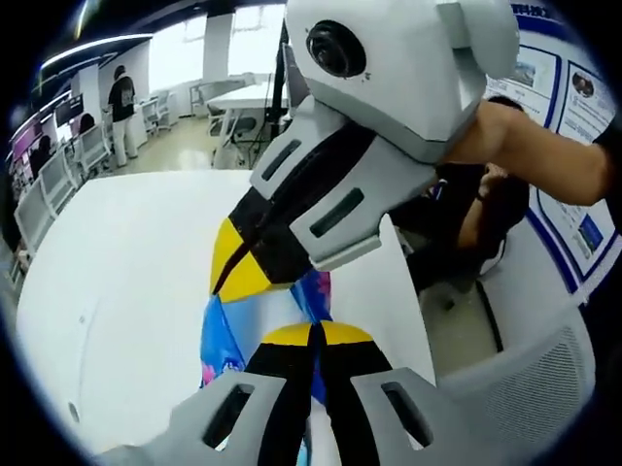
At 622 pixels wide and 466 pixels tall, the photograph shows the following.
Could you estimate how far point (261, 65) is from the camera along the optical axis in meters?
3.166

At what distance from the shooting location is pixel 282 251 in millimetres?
87

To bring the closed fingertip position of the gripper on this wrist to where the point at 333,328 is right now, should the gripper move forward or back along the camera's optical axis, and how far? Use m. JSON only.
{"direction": "back", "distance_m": 0.030}

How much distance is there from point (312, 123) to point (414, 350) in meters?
0.298

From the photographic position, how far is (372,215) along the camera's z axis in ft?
0.254

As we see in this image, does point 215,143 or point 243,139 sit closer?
point 243,139

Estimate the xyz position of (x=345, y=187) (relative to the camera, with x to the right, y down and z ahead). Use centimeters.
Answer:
(1.1, -1.7, 8.1)

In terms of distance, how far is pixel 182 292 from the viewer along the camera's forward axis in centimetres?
25.0

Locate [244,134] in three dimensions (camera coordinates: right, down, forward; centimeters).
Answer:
(-81.9, -106.3, 199.3)

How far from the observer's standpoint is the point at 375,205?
0.077 m

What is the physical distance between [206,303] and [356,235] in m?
0.263

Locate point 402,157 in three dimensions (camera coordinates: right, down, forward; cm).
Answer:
(3.3, -2.9, 7.3)

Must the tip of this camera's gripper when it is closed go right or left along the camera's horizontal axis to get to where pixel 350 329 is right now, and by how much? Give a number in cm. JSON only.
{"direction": "right", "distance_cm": 1.8}

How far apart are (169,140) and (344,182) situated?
12.893 ft

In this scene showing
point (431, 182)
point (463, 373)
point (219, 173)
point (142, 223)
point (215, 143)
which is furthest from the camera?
point (215, 143)

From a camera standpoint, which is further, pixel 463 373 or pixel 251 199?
pixel 463 373

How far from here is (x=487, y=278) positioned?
72.9cm

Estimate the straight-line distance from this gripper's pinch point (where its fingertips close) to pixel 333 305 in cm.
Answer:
16.4

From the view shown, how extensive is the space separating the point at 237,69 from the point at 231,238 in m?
4.929

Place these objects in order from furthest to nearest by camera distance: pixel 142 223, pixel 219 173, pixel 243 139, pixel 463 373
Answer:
1. pixel 243 139
2. pixel 219 173
3. pixel 142 223
4. pixel 463 373

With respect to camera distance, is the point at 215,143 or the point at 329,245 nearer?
the point at 329,245

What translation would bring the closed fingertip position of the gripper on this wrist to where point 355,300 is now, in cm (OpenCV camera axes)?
(5.6, 5.2, 16.1)

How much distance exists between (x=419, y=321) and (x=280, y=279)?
276mm

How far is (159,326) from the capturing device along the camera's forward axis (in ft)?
0.665

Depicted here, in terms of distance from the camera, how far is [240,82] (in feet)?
10.064

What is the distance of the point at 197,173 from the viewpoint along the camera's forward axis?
1.577 feet

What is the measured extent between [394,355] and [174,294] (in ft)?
1.079
